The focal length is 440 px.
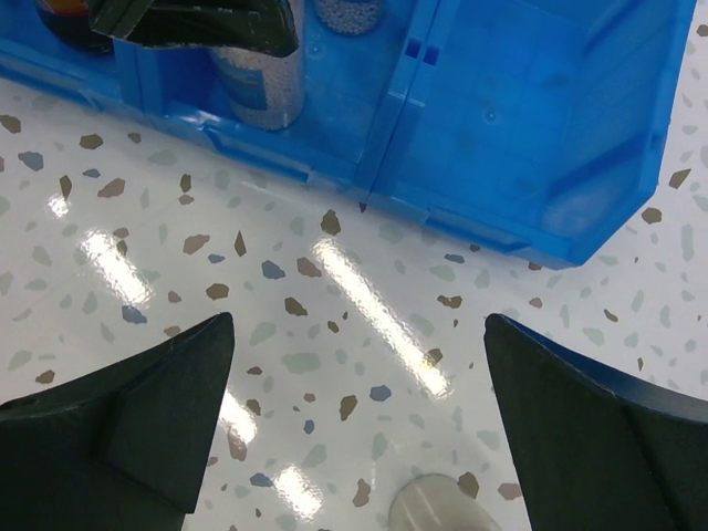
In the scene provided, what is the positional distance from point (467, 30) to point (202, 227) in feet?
0.890

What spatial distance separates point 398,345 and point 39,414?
275 mm

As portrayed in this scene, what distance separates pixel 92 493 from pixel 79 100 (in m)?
0.310

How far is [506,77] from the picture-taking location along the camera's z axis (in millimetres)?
364

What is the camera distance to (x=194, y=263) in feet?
1.044

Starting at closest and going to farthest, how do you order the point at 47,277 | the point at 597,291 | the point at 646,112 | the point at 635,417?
the point at 635,417, the point at 646,112, the point at 47,277, the point at 597,291

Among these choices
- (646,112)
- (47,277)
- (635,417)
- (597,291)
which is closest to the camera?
(635,417)

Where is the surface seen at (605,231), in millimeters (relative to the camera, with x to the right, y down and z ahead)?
(151, -25, 269)

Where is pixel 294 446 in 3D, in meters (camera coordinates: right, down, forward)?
(-0.049, 0.125, 0.312)

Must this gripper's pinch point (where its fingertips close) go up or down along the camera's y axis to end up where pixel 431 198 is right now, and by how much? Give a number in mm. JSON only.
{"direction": "up", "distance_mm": 66}

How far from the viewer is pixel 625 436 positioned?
0.215ft

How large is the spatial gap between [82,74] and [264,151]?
121 mm

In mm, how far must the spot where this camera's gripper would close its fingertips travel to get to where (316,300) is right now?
179

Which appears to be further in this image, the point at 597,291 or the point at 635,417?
the point at 597,291

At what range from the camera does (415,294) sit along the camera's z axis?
1.100 feet

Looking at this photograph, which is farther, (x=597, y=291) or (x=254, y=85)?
(x=597, y=291)

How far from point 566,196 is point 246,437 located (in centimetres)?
29.2

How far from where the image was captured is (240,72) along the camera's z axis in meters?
0.250

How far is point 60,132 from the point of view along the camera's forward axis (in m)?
0.317

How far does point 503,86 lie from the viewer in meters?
0.363

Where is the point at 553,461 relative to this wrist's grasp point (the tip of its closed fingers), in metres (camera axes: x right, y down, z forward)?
(0.042, 0.023, -0.057)

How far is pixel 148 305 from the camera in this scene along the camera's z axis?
1.019ft

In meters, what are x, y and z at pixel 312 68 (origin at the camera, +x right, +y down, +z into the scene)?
(-0.040, -0.162, 0.344)

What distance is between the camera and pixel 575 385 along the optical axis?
83 mm

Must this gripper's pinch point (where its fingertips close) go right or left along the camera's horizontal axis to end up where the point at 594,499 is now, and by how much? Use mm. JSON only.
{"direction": "right", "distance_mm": 42}

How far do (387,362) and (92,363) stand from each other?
0.687 feet
